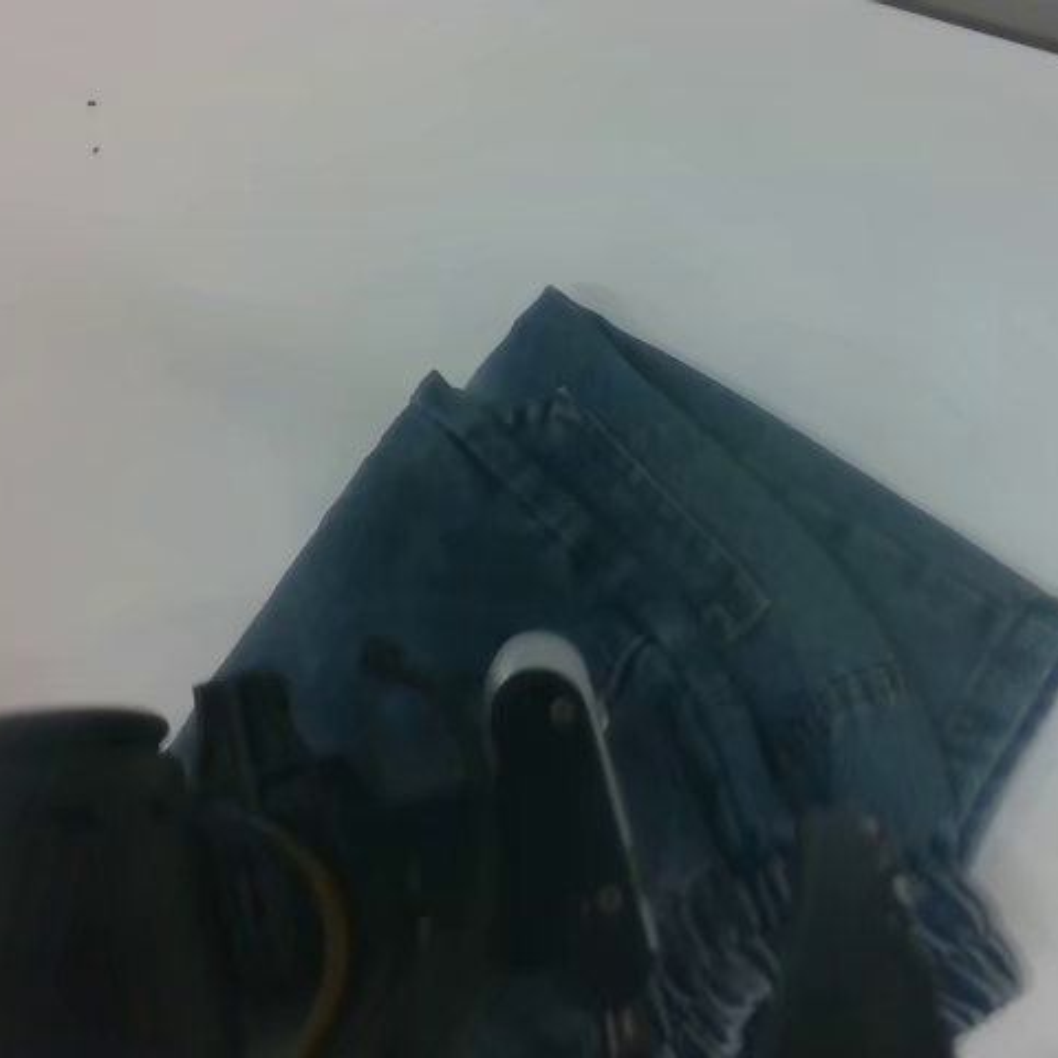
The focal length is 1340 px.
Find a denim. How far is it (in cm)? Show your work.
Position in the image: (799, 649)
Edges: (356, 476), (988, 911)
Size in pixels = √((988 − 356)² + (911 − 476)²) = 767 px
Actual size ≈ 25.9 cm
Depth = focal length × actual size / size in pixels = 1340 × 25.9 / 767 = 45.2 cm
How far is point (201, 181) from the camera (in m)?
0.581
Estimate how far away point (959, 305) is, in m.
0.462
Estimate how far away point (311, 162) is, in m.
0.567
